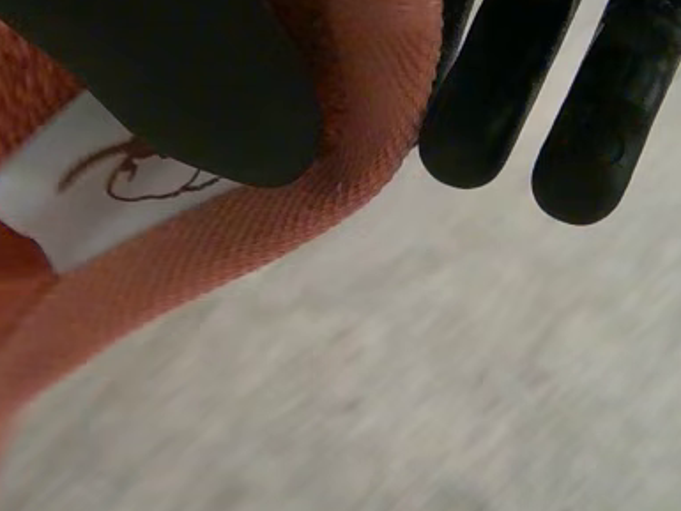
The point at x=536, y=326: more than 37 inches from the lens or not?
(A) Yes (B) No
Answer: B
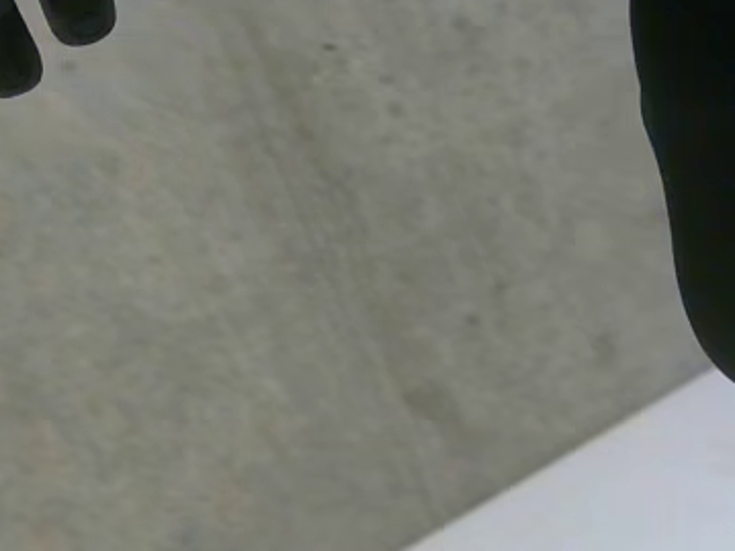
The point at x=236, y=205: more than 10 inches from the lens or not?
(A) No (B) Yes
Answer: B
